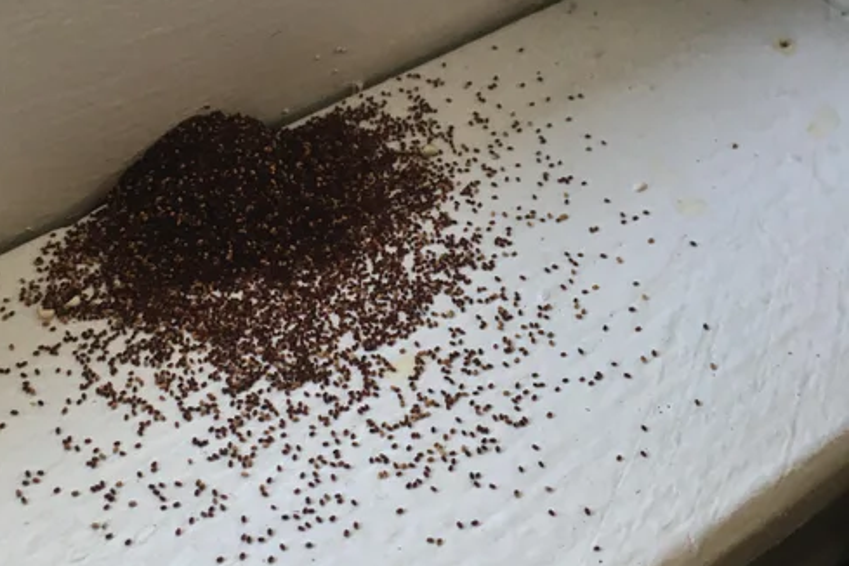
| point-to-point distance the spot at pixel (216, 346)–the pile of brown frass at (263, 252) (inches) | 0.5 |
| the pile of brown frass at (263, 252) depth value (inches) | 8.1 |
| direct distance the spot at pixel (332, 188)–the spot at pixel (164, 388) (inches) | 1.2 |
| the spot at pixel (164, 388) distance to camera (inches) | 7.8 |
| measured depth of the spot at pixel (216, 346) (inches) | 7.9 |
